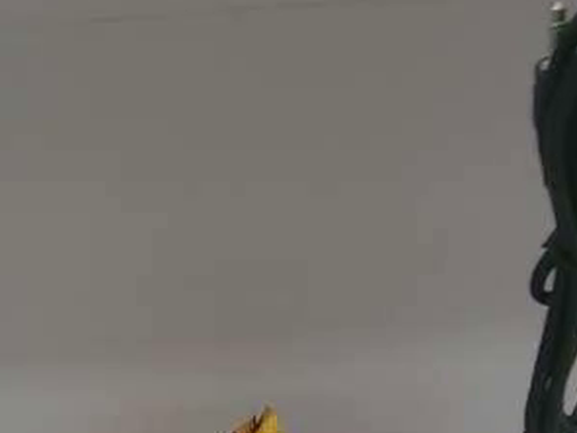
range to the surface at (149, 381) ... 43 cm
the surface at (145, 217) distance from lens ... 42 cm
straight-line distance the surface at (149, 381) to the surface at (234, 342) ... 5 cm
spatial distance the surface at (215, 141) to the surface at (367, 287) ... 12 cm
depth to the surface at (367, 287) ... 44 cm
